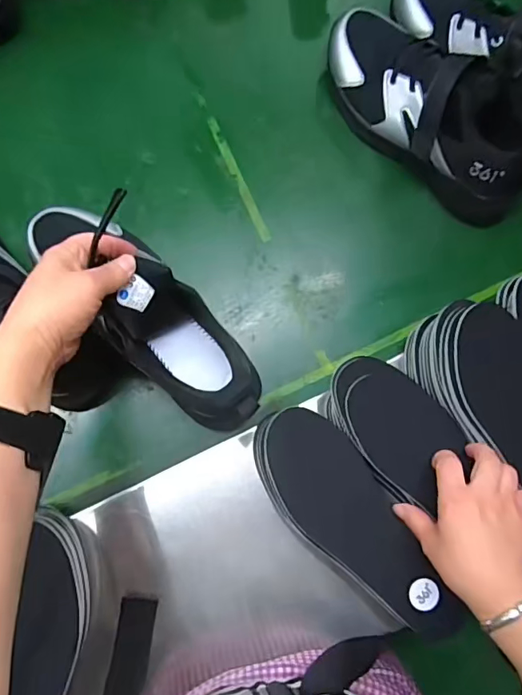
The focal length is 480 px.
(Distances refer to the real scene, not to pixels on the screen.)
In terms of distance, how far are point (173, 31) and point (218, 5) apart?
59 mm

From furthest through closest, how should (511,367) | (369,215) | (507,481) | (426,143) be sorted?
1. (369,215)
2. (426,143)
3. (511,367)
4. (507,481)

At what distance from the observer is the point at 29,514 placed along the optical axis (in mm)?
276

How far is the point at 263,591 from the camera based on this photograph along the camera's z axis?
522mm

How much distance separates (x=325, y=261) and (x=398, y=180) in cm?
12.0

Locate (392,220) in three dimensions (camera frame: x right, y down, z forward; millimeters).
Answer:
(142, -135, 533)

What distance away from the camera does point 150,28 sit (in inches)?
21.26

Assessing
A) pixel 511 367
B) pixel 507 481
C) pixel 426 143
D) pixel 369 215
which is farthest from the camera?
pixel 369 215

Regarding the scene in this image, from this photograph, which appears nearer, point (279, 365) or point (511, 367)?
point (511, 367)

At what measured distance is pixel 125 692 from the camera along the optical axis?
0.38 metres

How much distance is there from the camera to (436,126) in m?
0.47

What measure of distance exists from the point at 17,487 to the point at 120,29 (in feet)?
1.61

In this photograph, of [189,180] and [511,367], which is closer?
[511,367]

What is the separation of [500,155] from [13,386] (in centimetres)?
46.6

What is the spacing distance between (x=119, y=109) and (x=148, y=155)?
0.06 metres

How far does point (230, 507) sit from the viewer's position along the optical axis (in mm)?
561

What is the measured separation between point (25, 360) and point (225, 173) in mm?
320

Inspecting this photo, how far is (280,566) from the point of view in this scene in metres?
0.53

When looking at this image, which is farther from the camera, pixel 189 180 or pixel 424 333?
pixel 189 180

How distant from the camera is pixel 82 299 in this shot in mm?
330

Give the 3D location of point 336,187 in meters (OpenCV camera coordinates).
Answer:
(0.082, -0.174, 0.543)

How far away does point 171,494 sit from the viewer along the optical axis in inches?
22.98

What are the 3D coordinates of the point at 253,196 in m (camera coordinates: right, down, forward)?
(-0.008, -0.159, 0.530)
